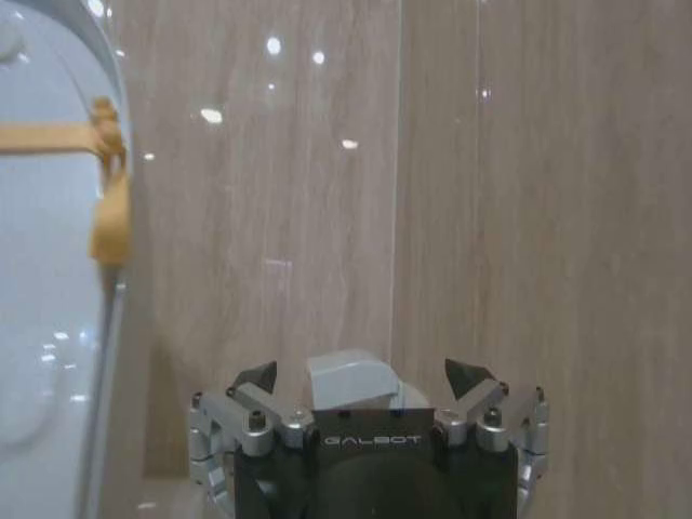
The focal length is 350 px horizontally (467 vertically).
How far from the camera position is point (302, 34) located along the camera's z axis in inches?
23.41

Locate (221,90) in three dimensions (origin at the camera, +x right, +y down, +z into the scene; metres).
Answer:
(-0.202, -0.208, 0.551)

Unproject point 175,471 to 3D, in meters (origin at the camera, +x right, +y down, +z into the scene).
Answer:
(-0.237, 0.212, 0.475)

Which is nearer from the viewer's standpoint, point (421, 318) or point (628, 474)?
point (628, 474)

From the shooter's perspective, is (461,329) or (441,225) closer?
(461,329)

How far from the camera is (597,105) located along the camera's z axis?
22.4 cm

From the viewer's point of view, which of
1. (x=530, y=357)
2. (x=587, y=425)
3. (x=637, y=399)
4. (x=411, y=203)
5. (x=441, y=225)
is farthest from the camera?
(x=411, y=203)

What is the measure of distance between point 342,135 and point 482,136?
0.284 m

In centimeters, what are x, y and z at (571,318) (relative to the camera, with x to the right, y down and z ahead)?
(14.9, 2.7, 23.2)

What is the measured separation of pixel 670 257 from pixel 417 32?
0.461m

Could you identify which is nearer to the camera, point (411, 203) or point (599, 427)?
point (599, 427)

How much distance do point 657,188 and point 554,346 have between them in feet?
0.320

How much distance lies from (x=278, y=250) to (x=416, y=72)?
297 millimetres

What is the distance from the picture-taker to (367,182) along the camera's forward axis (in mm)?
583

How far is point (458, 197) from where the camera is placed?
389 millimetres

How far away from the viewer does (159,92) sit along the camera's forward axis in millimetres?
531

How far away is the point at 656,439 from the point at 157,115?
61.6cm

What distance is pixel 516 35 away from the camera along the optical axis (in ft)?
1.016

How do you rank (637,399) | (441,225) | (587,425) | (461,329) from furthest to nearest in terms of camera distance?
(441,225) > (461,329) > (587,425) > (637,399)

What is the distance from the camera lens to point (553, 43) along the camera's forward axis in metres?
0.265

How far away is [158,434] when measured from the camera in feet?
1.566

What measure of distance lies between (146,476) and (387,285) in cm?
40.0

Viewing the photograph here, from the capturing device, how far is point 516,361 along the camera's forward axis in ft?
0.925
